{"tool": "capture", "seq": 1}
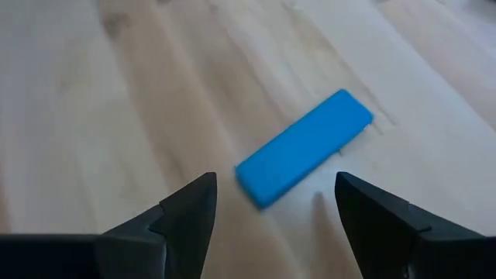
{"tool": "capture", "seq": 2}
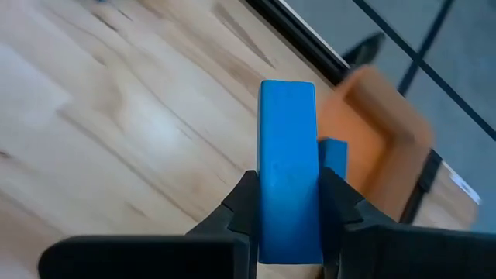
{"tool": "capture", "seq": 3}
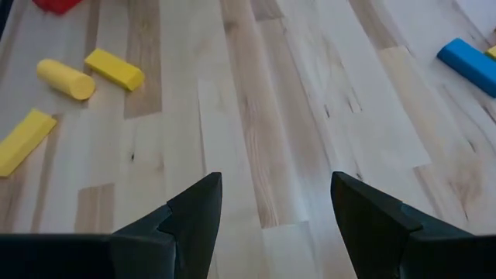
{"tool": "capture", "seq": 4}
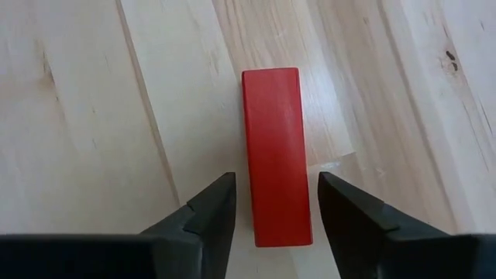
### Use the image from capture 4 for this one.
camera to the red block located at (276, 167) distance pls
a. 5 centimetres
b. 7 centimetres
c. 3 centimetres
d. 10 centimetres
d. 10 centimetres

